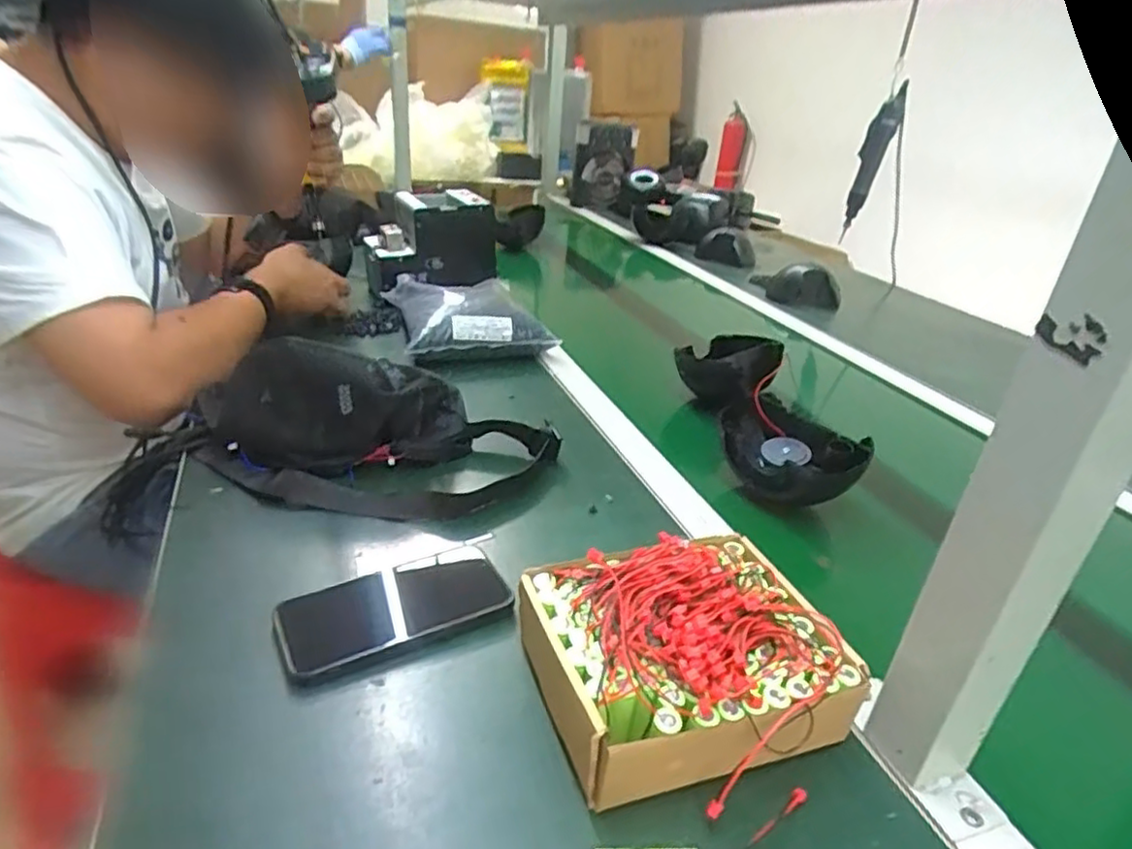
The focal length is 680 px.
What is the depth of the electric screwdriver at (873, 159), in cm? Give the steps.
Edge pixels: (909, 83), (842, 223)
Real size parallel to the image plane ≈ 27.7 cm
Size in pixels = √((909 - 842)² + (223 - 83)²) = 155 px
Distance = focal length · real size / size in pixels = 680 · 27.7 / 155 = 121.5 cm
